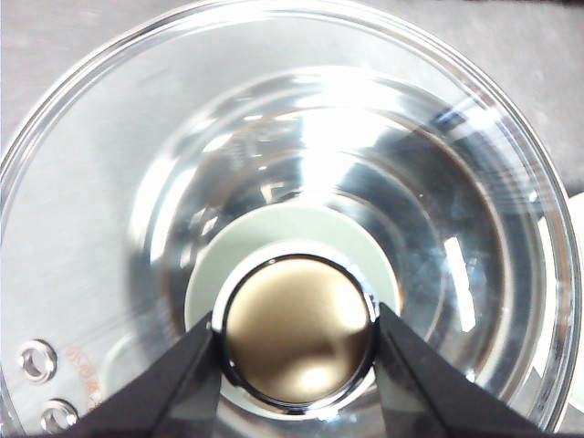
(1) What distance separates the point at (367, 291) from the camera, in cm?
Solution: 11.1 cm
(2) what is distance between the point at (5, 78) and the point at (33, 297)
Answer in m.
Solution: 0.204 m
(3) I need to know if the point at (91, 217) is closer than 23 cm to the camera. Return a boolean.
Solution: false
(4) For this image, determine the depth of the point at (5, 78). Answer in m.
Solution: 0.382 m
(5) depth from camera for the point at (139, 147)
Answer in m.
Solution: 0.356 m
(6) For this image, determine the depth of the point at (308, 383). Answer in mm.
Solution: 107 mm
